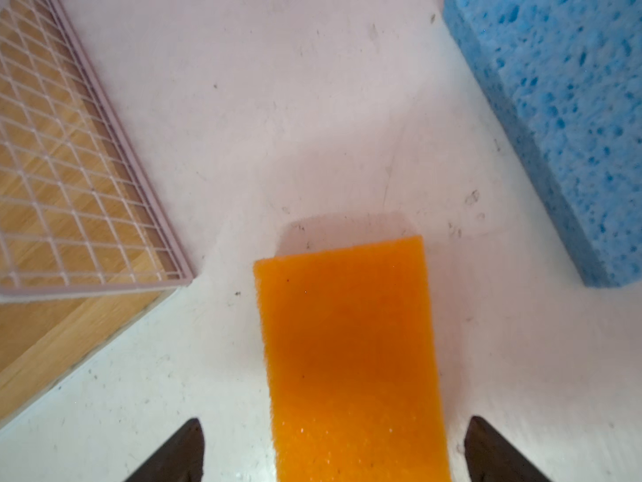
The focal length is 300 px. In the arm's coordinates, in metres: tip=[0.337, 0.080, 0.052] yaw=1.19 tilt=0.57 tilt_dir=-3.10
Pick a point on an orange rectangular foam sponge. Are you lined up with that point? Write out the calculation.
Orange rectangular foam sponge: pixel (362, 468)
Going straight down, the gripper lands at: (339, 410)
Error right in the picture ≈ 0.009 m
Error up in the picture ≈ -0.019 m
Picture right, in the arm's axes = (cos(yaw), sin(yaw)) = (cos(1.19), sin(1.19)) = (0.372, 0.928)
Picture up, in the arm's axes = (-sin(yaw), cos(yaw)) = (-0.928, 0.372)
Move = error right × picture right + error up × picture up = 0.009 × (0.372, 0.928) + (-0.019) × (-0.928, 0.372) = (0.021, 0.001) m
New position = tip + move = (0.337, 0.080) + (0.021, 0.001) = (0.358, 0.081) m
Distance to move = √(0.021² + 0.001²) = 0.021 m
Lined up (within 0.02 m)? 0.021 ≥ 0.02, so no
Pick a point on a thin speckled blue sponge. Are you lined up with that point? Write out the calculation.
Thin speckled blue sponge: pixel (628, 89)
Going straight down, the gripper lands at: (339, 410)
Error right in the picture ≈ 0.097 m
Error up in the picture ≈ 0.104 m
Picture right, in the arm's axes = (cos(yaw), sin(yaw)) = (cos(1.19), sin(1.19)) = (0.372, 0.928)
Picture up, in the arm's axes = (-sin(yaw), cos(yaw)) = (-0.928, 0.372)
Move = error right × picture right + error up × picture up = 0.097 × (0.372, 0.928) + 0.104 × (-0.928, 0.372) = (-0.060, 0.129) m
New position = tip + move = (0.337, 0.080) + (-0.060, 0.129) = (0.277, 0.209) m
Distance to move = √((-0.060)² + 0.129²) = 0.142 m
Lined up (within 0.02 m)? 0.142 ≥ 0.02, so no
